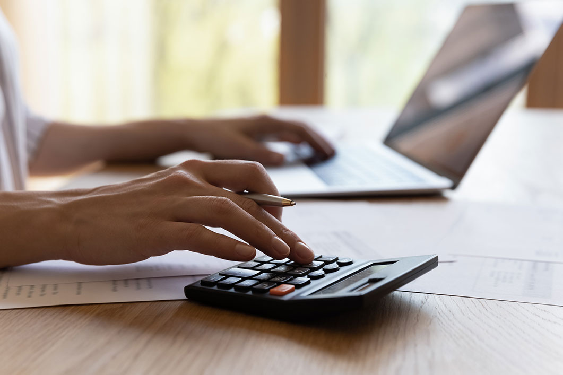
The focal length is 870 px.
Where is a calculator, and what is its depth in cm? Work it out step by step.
Position in the image: (305, 284)
Edges: (186, 295), (436, 266)
Size in pixels = √((436 - 186)² + (295 - 266)²) = 252 px
Physical size ≈ 17.1 cm
Depth = focal length × physical size / size in pixels = 870 × 17.1 / 252 = 59.0 cm
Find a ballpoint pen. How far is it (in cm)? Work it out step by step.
Position in the image: (268, 199)
Edges: (239, 194), (294, 204)
Size in pixels = √((294 - 239)² + (204 - 194)²) = 56 px
Physical size ≈ 4.3 cm
Depth = focal length × physical size / size in pixels = 870 × 4.3 / 56 = 66.8 cm
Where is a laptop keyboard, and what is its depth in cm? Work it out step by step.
Position in the image: (362, 168)
Edges: (308, 165), (423, 180)
Size in pixels = √((423 - 308)² + (180 - 165)²) = 116 px
Physical size ≈ 13.6 cm
Depth = focal length × physical size / size in pixels = 870 × 13.6 / 116 = 102.0 cm
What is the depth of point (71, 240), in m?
0.660
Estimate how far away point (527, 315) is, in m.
0.592
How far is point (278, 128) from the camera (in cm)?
112.8
